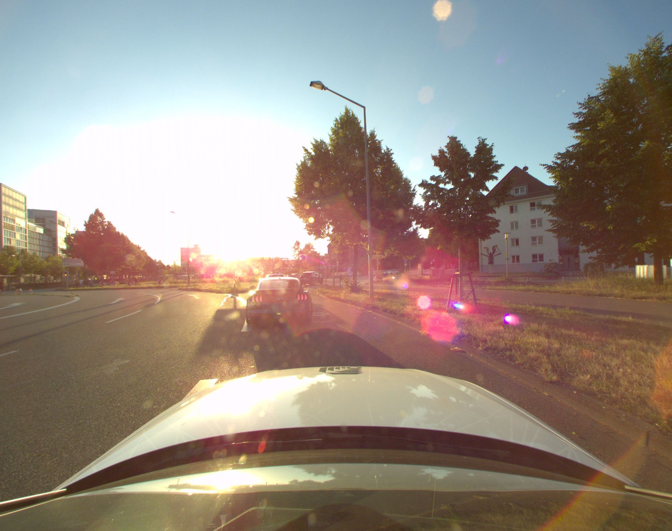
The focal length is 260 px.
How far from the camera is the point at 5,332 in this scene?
713 centimetres

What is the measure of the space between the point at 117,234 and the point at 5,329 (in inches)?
2213

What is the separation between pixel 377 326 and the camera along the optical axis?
7133 millimetres

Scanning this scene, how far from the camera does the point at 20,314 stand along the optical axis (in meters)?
10.6

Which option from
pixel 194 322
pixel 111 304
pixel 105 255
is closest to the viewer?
pixel 194 322

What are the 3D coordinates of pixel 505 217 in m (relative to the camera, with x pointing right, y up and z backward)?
(28.02, 7.77, -43.03)

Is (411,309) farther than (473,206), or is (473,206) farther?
(411,309)

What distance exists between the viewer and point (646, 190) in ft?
30.7

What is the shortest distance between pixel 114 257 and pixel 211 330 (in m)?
58.1

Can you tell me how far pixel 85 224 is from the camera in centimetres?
5017

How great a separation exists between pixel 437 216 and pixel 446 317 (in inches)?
134

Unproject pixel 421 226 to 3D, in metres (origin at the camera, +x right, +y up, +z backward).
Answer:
(3.02, 1.36, -9.18)

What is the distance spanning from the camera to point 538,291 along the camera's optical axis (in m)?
12.7

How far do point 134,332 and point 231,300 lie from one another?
8.36 meters

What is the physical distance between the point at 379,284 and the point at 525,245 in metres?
30.9

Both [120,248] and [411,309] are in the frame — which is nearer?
[411,309]

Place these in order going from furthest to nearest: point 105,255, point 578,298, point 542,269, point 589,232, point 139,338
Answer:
point 105,255 > point 542,269 > point 589,232 > point 578,298 > point 139,338

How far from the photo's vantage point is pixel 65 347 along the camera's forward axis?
18.1ft

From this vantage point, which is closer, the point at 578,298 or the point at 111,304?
the point at 578,298

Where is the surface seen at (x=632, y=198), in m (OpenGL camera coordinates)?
(11.26, 2.49, -9.86)

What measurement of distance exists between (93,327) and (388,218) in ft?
44.6

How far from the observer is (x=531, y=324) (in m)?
5.95

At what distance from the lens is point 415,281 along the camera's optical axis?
86.9 ft
